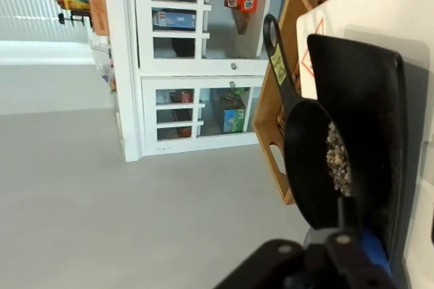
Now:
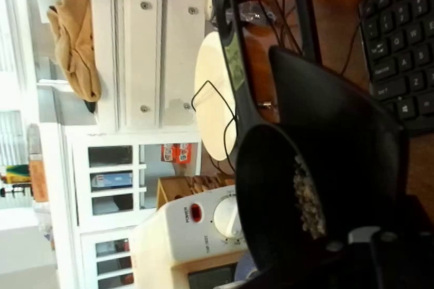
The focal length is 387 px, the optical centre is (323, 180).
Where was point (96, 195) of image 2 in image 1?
[158, 35]
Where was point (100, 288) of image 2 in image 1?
[159, 137]
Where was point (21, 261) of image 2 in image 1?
[81, 101]
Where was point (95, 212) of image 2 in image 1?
[156, 55]
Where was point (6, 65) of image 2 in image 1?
out of view
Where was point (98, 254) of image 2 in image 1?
[157, 102]
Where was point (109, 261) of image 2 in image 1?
[167, 110]
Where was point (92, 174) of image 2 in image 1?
[153, 10]
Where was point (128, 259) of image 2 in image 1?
[187, 111]
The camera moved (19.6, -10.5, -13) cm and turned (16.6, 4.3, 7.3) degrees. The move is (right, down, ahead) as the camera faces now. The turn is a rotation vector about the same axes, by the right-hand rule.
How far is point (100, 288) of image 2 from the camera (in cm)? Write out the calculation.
Match in image 1: (159, 137)
Lens distortion: small
Without the rotation = (159, 137) rotated by (-16.6, -4.3, -7.3) degrees = (123, 275)
Disparity in x = 123 - 100 = 23 px
Pixels from centre = 123 - 323 = -200 px
Depth = (focal length * move right - pixels from centre * move ahead) / disparity = (387 * 19.6 - (-200) * (-13)) / 23 = (7585.2 - 2600) / 23 = 4985.2 / 23 = 216.7 cm
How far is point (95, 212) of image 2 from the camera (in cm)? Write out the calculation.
Match in image 1: (156, 55)
Lens distortion: small
Without the rotation = (156, 55) rotated by (-16.6, -4.3, -7.3) degrees = (121, 192)
Disparity in x = 121 - 95 = 26 px
Pixels from centre = 121 - 323 = -202 px
Depth = (focal length * move right - pixels from centre * move ahead) / disparity = (387 * 19.6 - (-202) * (-13)) / 26 = (7585.2 - 2626) / 26 = 4959.2 / 26 = 190.7 cm
